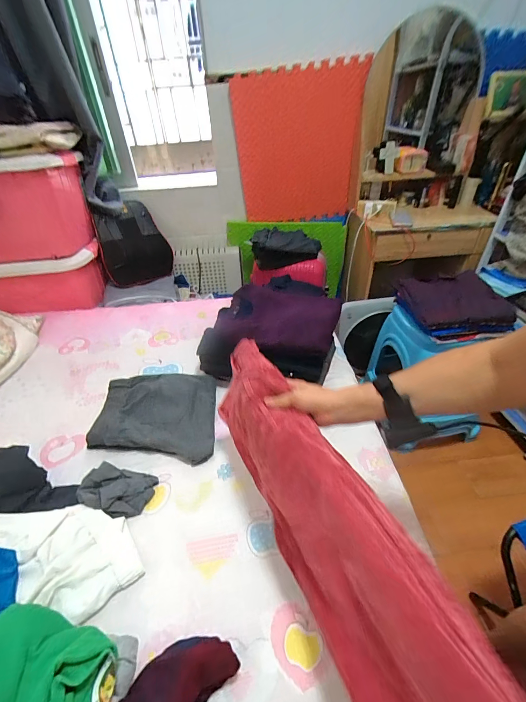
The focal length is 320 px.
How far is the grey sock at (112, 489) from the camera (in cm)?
67.1
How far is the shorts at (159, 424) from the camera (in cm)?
82.6
